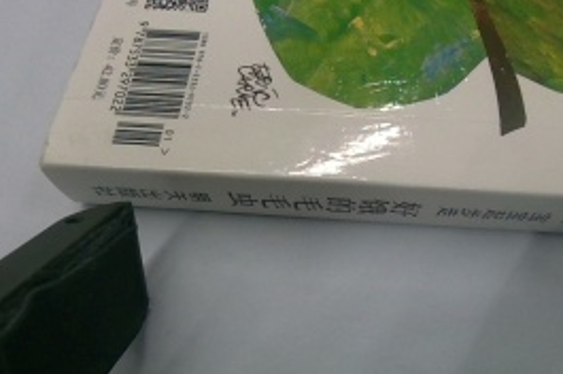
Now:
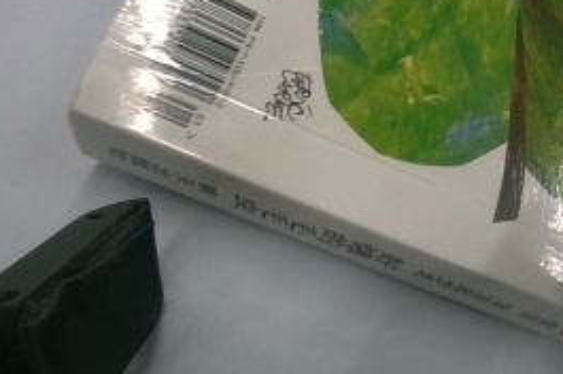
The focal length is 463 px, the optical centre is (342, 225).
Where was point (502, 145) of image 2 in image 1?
moved
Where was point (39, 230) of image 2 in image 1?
hidden
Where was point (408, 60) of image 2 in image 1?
moved
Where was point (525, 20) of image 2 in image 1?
out of view
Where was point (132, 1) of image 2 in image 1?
moved
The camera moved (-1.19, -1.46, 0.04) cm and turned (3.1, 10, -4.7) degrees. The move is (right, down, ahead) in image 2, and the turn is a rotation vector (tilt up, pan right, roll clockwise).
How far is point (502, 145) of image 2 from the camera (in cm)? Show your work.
In image 1: it moved, so can't triangulate
Depth ≈ 9.7 cm
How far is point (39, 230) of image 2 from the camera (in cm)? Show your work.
In image 1: hidden, so can't triangulate
Depth ≈ 9.8 cm
